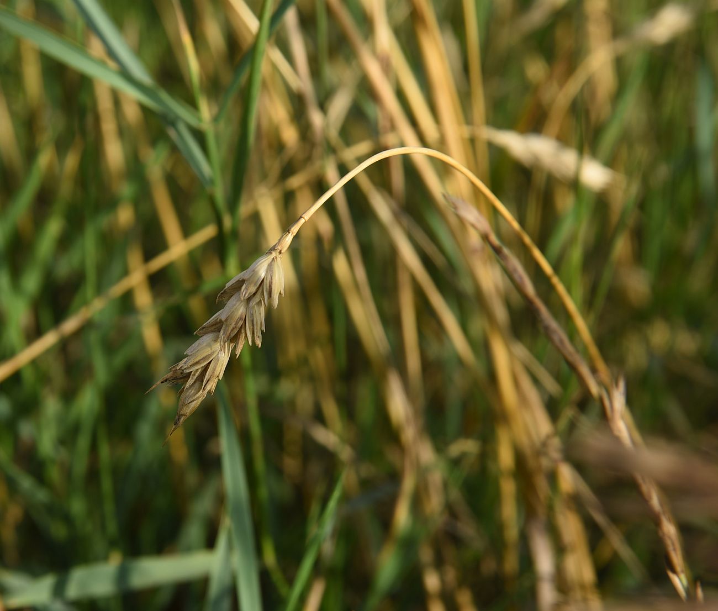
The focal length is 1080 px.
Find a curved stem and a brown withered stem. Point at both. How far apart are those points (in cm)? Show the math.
Curved stem: at (497, 206), depth: about 32.3 cm
Brown withered stem: at (591, 384), depth: about 33.2 cm
Gap across the image: about 6.1 cm
Depth gap = 33.2 - 32.3 = 0.9 cm
Straight-line distance = sqrt(gap across the image^2 + depth gap^2) = sqrt(6.1^2 + 0.9^2) = 6.2 cm
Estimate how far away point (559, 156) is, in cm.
42.3
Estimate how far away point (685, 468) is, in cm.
21.6
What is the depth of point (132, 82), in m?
0.35
